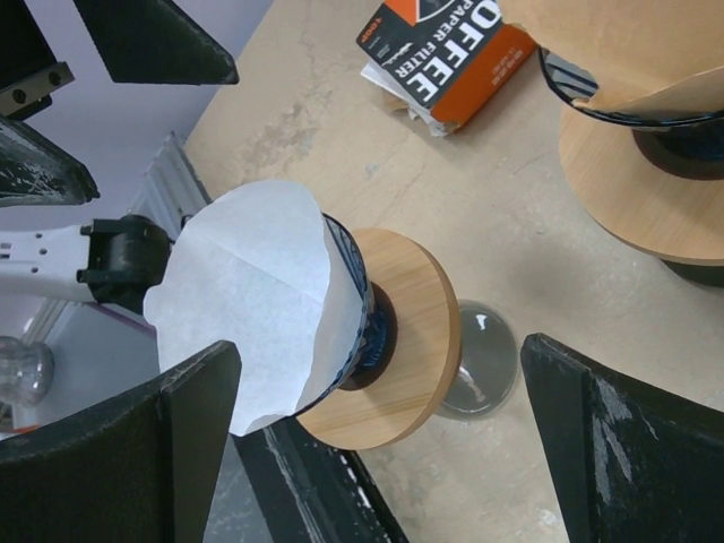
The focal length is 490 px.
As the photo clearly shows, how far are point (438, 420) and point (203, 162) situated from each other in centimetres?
44.9

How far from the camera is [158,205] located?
0.673 metres

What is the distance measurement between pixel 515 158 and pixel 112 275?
14.13 inches

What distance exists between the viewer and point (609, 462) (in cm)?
7.1

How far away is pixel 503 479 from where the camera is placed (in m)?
0.337

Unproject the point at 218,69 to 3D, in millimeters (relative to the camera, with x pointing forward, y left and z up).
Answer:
(210, 61, 86)

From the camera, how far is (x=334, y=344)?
0.191 meters

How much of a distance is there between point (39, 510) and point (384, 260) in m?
0.204

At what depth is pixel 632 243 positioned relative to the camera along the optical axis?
0.180m

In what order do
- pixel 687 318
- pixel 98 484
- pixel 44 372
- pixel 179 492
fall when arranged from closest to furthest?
pixel 98 484, pixel 179 492, pixel 687 318, pixel 44 372

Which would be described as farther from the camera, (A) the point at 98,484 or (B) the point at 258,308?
(B) the point at 258,308

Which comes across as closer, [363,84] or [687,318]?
[687,318]

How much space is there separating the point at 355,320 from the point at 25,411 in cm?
79.3

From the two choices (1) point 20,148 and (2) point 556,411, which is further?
(1) point 20,148

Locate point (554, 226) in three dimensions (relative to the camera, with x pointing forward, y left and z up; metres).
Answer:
(0.339, -0.135, 0.031)

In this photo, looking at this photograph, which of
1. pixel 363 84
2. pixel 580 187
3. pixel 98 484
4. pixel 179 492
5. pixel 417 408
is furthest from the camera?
pixel 363 84

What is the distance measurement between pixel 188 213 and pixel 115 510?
0.592 m

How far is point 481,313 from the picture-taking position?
363 mm

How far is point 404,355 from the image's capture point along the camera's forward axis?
0.770ft

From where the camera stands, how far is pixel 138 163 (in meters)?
0.774

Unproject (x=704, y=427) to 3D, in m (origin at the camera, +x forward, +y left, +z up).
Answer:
(0.063, -0.046, -0.021)

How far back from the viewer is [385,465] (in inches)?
15.78

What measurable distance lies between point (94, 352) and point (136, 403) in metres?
0.690
